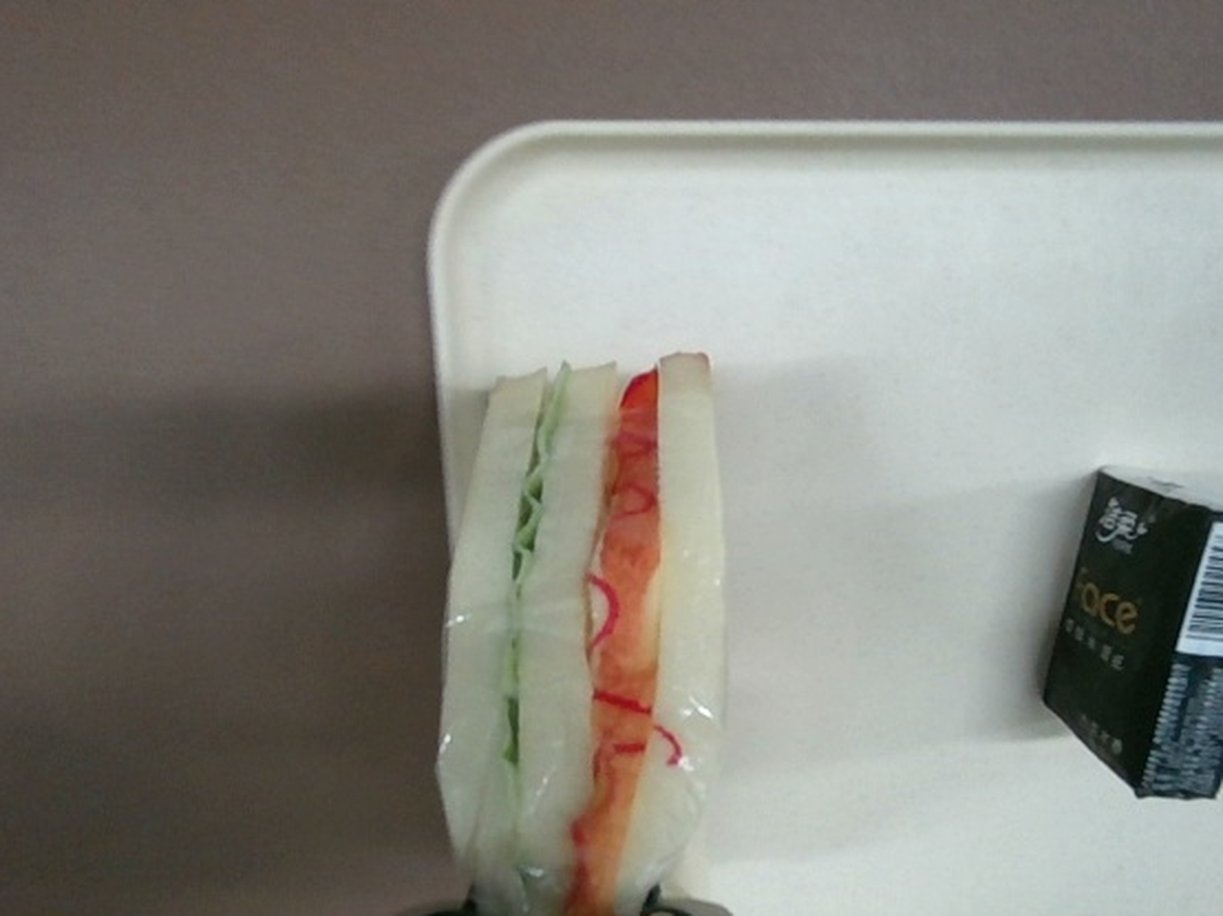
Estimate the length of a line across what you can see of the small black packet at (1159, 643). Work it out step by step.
Physical size ≈ 7.5 cm
Edges: (1123, 779), (1200, 494)
Size in the image = √((1200 − 1123)² + (779 − 494)²) = 295 px
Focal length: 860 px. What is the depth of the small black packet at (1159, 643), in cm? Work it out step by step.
Depth = focal length × physical size ÷ size in the image = 860 × 7.5 ÷ 295 = 21.9 cm
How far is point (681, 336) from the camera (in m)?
0.234
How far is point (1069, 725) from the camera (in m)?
0.248
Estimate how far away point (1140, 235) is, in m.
0.235
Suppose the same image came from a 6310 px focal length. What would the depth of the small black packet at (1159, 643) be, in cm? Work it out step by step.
Depth = focal length × physical size ÷ size in the image = 6310 × 7.5 ÷ 295 = 160.4 cm
